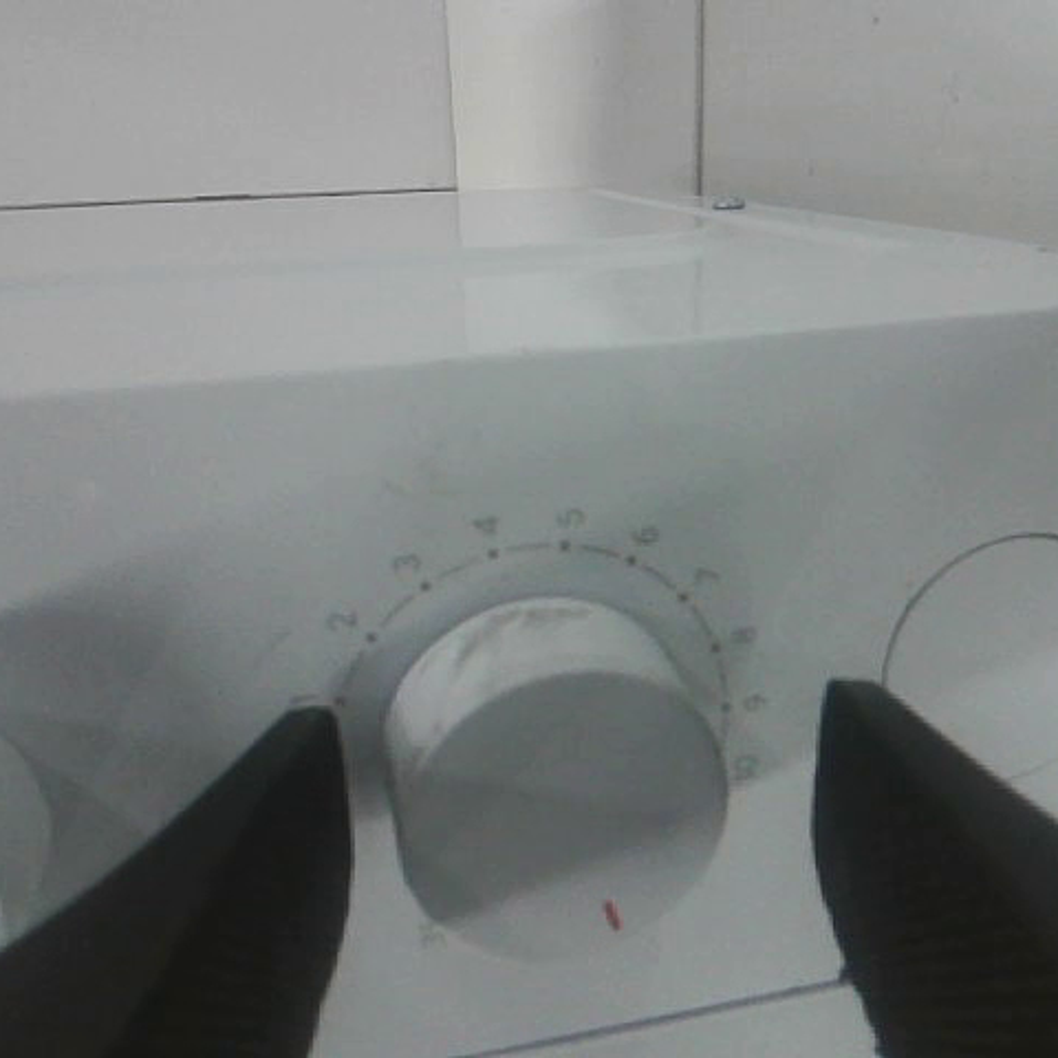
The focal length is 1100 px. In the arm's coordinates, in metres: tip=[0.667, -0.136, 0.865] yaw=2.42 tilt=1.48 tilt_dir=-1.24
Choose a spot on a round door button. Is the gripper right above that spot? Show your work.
Round door button: pixel (1003, 653)
Where the gripper would land: (556, 775)
Error right in the picture ≈ -0.011 m, ignoring height (the point only appears right of the landing spot because of the viewpoint)
Error up in the picture ≈ 0.013 m
Picture right, in the arm's axes = (cos(yaw), sin(yaw)) = (cos(2.42), sin(2.42)) = (-0.751, 0.661)
Picture up, in the arm's axes = (-sin(yaw), cos(yaw)) = (-0.661, -0.751)
Move = error right × picture right + error up × picture up = -0.011 × (-0.751, 0.661) + 0.013 × (-0.661, -0.751) = (0.000, -0.017) m
Goal = tip + move = (0.667, -0.136) + (0.000, -0.017) = (0.667, -0.153) m
Distance to move = √(0.000² + (-0.017)²) = 0.017 m
Lined up (within 0.02 m)? 0.017 < 0.02, so yes
